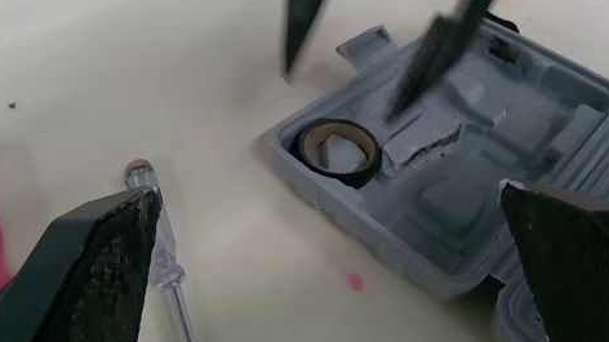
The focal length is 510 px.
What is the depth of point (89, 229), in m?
0.071
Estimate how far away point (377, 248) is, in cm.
21.6
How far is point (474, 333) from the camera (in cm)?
19.9
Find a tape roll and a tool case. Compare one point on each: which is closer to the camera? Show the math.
Tape roll: at (314, 137), depth ~ 25.3 cm
Tool case: at (518, 111), depth ~ 29.1 cm
Compare the depths: 25.3 < 29.1
Closer to the camera: tape roll
